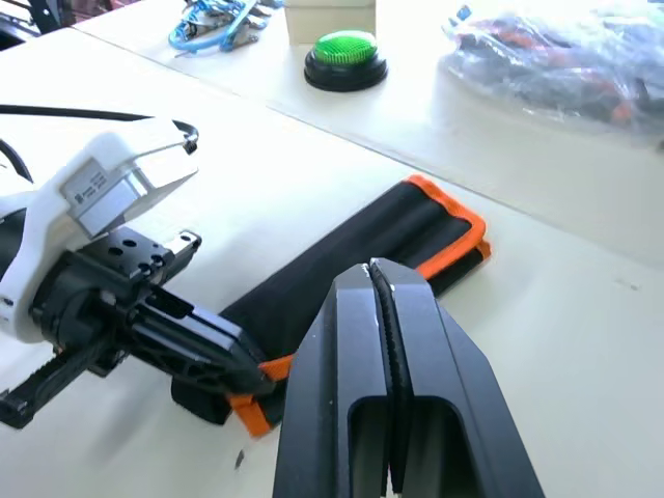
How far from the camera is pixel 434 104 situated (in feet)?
1.240

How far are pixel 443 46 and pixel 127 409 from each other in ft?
1.508

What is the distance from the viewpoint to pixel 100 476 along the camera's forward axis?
0.615ft

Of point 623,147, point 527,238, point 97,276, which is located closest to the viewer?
point 97,276

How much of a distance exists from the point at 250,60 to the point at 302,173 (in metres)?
0.237

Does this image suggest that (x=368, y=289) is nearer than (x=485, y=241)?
Yes

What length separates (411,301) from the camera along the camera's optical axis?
0.073 metres

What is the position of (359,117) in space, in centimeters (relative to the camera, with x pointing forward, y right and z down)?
(37.2, 2.3, -11.8)

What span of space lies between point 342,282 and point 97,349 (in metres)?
0.139

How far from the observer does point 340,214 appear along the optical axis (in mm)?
288

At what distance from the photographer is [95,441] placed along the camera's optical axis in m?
0.199

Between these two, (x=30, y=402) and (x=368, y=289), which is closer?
(x=368, y=289)

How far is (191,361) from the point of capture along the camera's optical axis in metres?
0.174

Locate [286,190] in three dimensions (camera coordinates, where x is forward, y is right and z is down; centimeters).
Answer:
(31.0, -3.6, -4.3)

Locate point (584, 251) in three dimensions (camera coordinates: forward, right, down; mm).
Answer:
(244, 151, 3)

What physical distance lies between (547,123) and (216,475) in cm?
35.0

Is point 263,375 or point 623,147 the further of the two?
point 623,147

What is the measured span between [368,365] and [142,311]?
140mm

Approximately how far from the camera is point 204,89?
43.5 centimetres

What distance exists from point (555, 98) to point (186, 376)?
1.105ft

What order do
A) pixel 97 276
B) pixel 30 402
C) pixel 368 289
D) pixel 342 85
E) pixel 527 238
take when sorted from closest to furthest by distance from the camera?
pixel 368 289 < pixel 30 402 < pixel 97 276 < pixel 527 238 < pixel 342 85

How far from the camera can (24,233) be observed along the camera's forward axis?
15.1 centimetres

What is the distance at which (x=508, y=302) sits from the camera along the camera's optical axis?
0.226m
